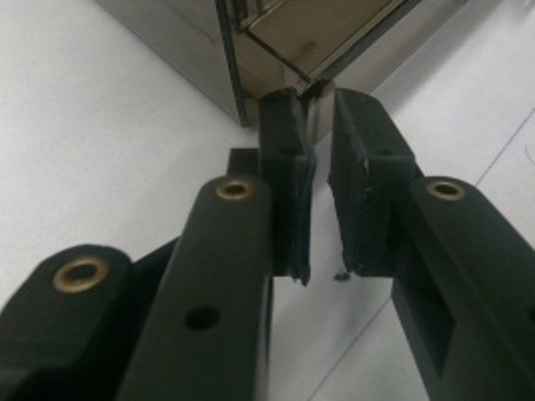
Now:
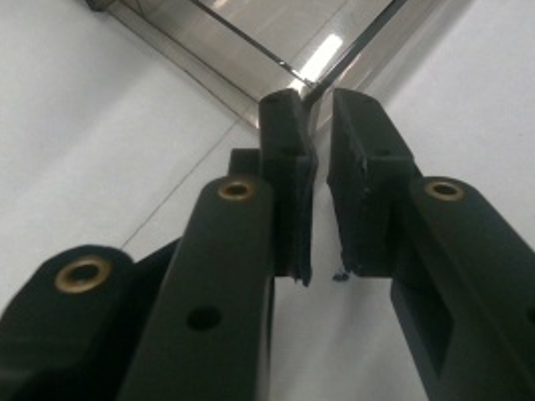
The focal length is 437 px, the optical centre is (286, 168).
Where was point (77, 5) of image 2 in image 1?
[220, 112]
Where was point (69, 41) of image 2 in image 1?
[213, 156]
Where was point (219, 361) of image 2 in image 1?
on the gripper
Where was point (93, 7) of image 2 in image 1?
[244, 122]
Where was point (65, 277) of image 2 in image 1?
on the gripper
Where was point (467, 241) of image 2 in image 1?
on the gripper
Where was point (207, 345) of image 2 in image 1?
on the gripper
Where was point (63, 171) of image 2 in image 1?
hidden
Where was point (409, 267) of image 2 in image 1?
on the gripper
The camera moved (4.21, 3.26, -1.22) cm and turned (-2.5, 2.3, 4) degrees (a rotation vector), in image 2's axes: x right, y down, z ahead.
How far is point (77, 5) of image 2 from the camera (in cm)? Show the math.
Same point in image 1: (220, 112)
Lens distortion: small
With the camera's turn undone = (220, 112) rotated by (2.5, -2.3, -4) degrees = (197, 97)
Disparity in x = 197 - 77 = 120 px
Pixels from centre = 197 - 286 = -89 px
Depth = (focal length * move right - pixels from centre * move ahead) / disparity = (437 * 4.21 - (-89) * (-1.22)) / 120 = (1839.77 - 108.58) / 120 = 1731.19 / 120 = 14.4 cm
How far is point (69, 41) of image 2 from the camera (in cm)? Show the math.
Same point in image 1: (213, 156)
Lens distortion: small
With the camera's turn undone = (213, 156) rotated by (2.5, -2.3, -4) degrees = (193, 143)
Disparity in x = 193 - 69 = 124 px
Pixels from centre = 193 - 286 = -93 px
Depth = (focal length * move right - pixels from centre * move ahead) / disparity = (437 * 4.21 - (-93) * (-1.22)) / 124 = (1839.77 - 113.46) / 124 = 1726.31 / 124 = 13.9 cm
